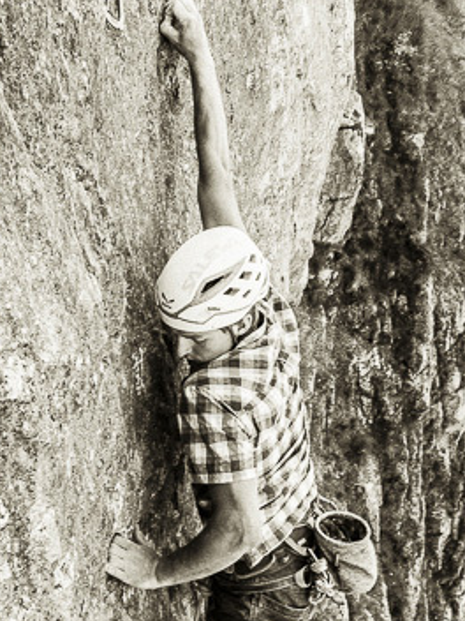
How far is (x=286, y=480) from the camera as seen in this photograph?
3796mm

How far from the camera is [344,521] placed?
4.24m

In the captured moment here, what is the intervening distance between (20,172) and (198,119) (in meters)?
1.81

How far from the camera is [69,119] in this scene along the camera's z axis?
339cm

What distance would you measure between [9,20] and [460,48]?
50.3 ft

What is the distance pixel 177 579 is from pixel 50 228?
1.91 meters

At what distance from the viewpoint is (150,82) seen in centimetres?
427

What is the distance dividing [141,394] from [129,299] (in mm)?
540

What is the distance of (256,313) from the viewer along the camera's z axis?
373cm

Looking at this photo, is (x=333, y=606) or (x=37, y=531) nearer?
(x=37, y=531)

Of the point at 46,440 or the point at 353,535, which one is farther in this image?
the point at 353,535

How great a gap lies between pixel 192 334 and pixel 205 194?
123 cm

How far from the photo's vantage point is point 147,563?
3646 millimetres

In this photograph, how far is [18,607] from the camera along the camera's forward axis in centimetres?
269

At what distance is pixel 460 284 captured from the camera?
14.6 meters

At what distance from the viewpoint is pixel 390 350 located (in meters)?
13.3

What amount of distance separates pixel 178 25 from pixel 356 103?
908 cm

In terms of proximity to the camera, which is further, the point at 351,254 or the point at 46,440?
the point at 351,254

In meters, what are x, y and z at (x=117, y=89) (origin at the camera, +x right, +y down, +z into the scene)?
(-0.63, -1.15, 3.85)

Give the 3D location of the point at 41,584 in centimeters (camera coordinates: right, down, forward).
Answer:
(-84, 121, 286)

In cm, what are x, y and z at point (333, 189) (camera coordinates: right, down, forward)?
(155, -184, 1184)

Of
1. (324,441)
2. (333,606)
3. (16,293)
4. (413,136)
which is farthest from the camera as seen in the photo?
(413,136)

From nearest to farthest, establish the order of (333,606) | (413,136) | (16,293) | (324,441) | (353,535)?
(16,293), (353,535), (333,606), (324,441), (413,136)
